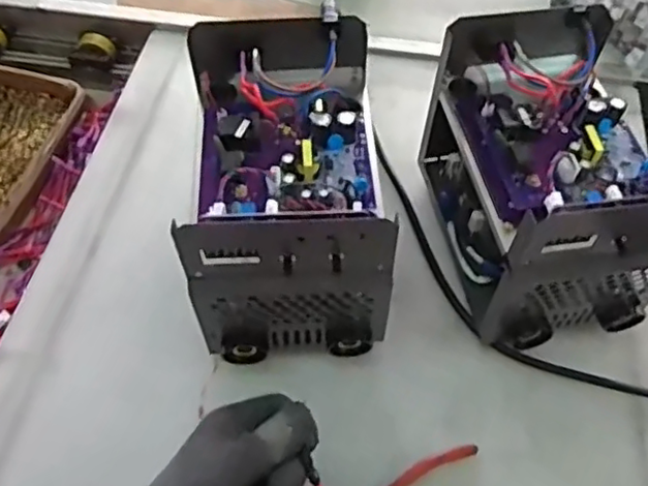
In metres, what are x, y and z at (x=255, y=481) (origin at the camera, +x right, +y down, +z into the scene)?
(-0.040, 0.140, 0.412)

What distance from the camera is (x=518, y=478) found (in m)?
0.531

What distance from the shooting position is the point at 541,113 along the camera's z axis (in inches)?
21.46

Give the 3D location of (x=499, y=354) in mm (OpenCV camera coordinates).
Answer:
(153, 95, 584)

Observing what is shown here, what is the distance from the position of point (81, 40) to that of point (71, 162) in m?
0.176

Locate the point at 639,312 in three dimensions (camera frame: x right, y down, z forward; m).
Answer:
(0.273, 0.059, 0.574)

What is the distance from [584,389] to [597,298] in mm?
78

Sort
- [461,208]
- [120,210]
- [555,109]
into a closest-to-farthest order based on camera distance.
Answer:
[555,109] → [461,208] → [120,210]

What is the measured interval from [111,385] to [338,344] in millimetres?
198

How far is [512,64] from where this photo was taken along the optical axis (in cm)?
54.0

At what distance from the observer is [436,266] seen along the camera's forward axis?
639mm

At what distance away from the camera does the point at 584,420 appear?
0.557 meters

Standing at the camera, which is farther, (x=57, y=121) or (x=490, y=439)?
(x=57, y=121)

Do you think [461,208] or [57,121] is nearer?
[461,208]

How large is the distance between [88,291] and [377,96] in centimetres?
38.9

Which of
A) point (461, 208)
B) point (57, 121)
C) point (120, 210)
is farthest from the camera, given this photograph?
point (57, 121)

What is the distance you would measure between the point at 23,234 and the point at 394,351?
0.448 meters

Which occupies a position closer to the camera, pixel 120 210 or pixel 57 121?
pixel 120 210

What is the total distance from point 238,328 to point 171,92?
13.36 inches

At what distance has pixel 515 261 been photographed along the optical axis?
49.6cm

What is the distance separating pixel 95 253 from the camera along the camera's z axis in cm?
66.0

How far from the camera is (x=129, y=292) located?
0.636 m

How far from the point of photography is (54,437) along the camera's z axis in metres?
0.565
